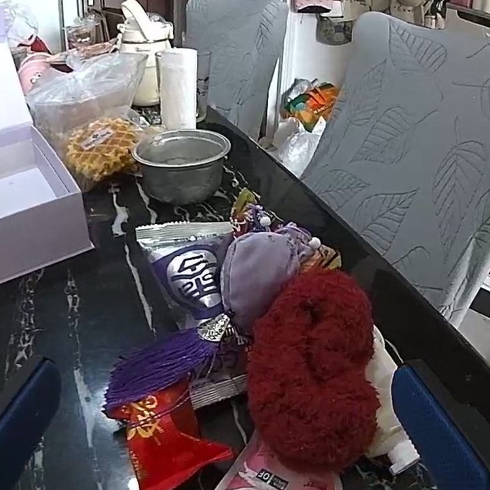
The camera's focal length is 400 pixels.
[request] From this photo, how wide is the metal bowl?
[A] 4 cm
[B] 8 cm
[C] 2 cm
[reply] [B]
[request] How far is the fluffy dark red sock roll at x=313, y=401 from me, looking through this camera?
[A] 10 cm
[B] 17 cm
[C] 27 cm
[reply] [B]
[request] distance camera the metal bowl
[A] 37 cm
[B] 65 cm
[reply] [A]
